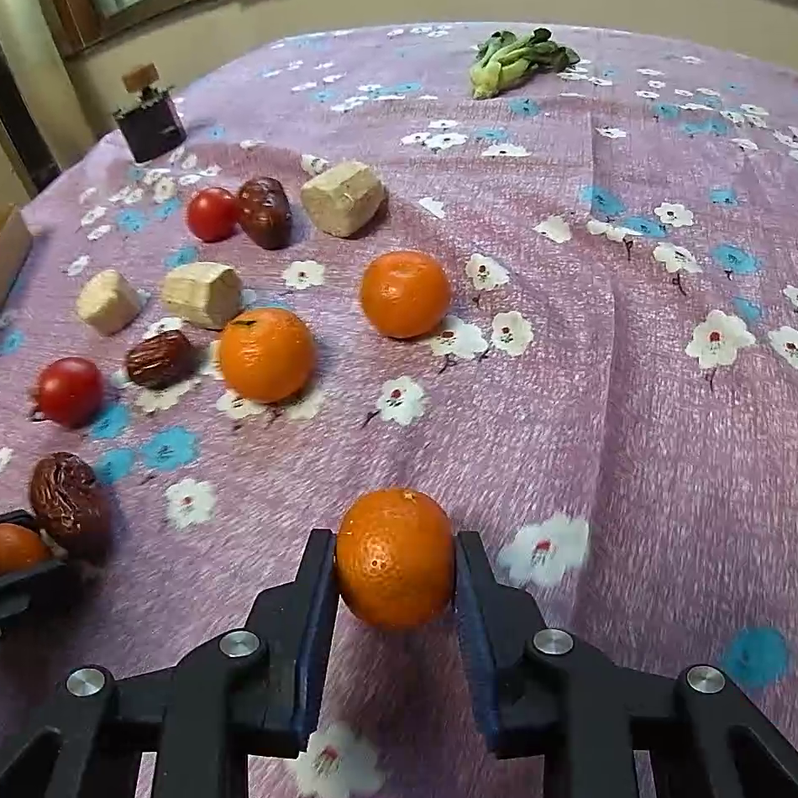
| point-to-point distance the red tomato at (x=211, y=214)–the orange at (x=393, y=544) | 0.228m |
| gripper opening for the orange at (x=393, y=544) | 0.026m |
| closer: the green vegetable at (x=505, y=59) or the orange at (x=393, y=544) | the orange |
